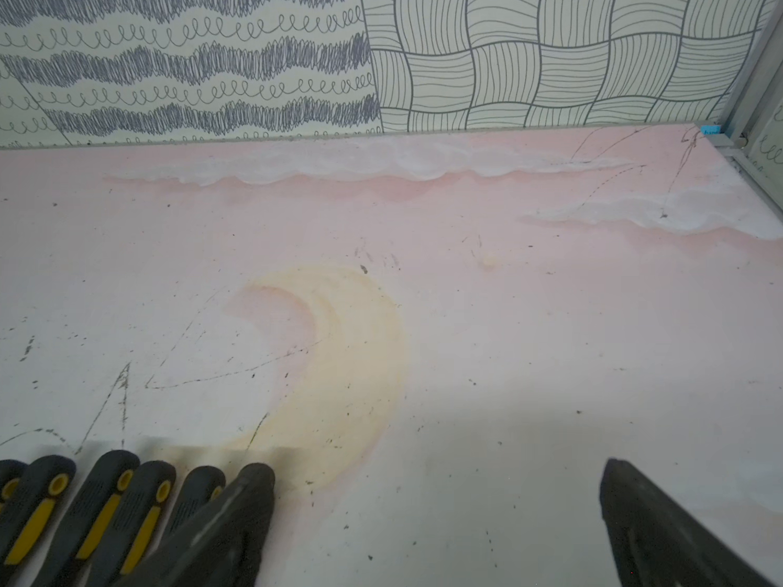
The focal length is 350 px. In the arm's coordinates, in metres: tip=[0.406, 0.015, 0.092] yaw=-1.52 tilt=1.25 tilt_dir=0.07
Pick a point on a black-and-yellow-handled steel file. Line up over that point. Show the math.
Black-and-yellow-handled steel file: pixel (83, 525)
Going straight down, the gripper lands at: (442, 548)
Gap right in the image ≈ -0.156 m
Gap up in the image ≈ 0.005 m
Image right, in the arm's axes = (cos(yaw), sin(yaw)) = (cos(-1.52), sin(-1.52)) = (0.051, -0.999)
Image up, in the arm's axes = (-sin(yaw), cos(yaw)) = (0.999, 0.051)
Move = gap right × image right + gap up × image up = -0.156 × (0.051, -0.999) + 0.005 × (0.999, 0.051) = (-0.003, 0.156) m
Target = tip + move = (0.406, 0.015) + (-0.003, 0.156) = (0.403, 0.171) m
Distance to move = √((-0.003)² + 0.156²) = 0.156 m
Lined up before moving (within 0.02 m)? 0.156 ≥ 0.02, so no
